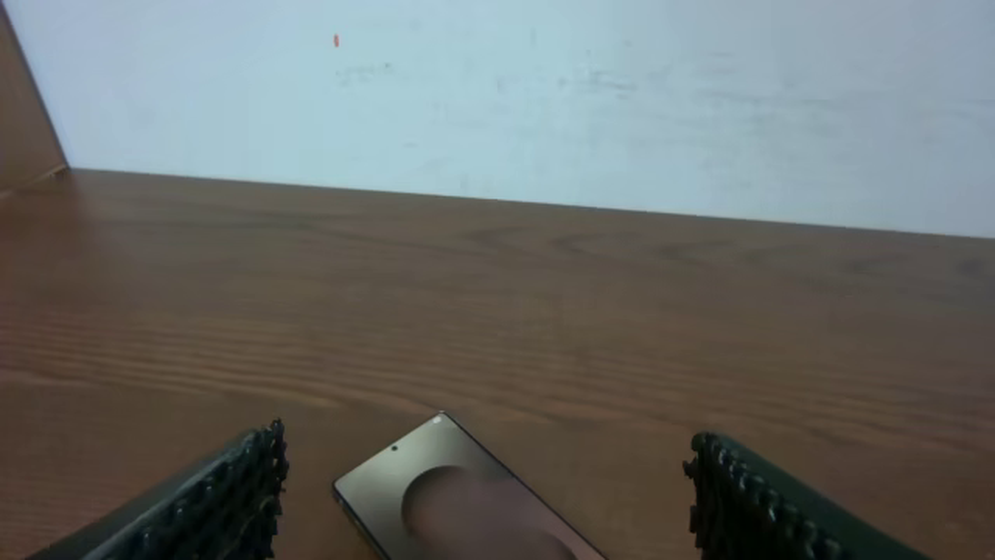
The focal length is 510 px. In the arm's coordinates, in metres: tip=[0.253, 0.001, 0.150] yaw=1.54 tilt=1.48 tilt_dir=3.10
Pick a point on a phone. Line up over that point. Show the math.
Phone: at (437, 503)
Where the gripper would land: below the picture
Offset right in the picture: about -0.021 m
Offset up in the picture: about 0.096 m
Picture right, in the arm's axes = (cos(yaw), sin(yaw)) = (cos(1.54), sin(1.54)) = (0.031, 1.000)
Picture up, in the arm's axes = (-sin(yaw), cos(yaw)) = (-1.000, 0.031)
Move = offset right * picture right + offset up * picture up = -0.021 * (0.031, 1.000) + 0.096 * (-1.000, 0.031) = (-0.097, -0.018) m
Target = tip + move = (0.253, 0.001) + (-0.097, -0.018) = (0.156, -0.017) m
Distance to move = sqrt((-0.097)^2 + (-0.018)^2) = 0.099 m
Lined up already (within 0.02 m)? 0.099 >= 0.02, so no
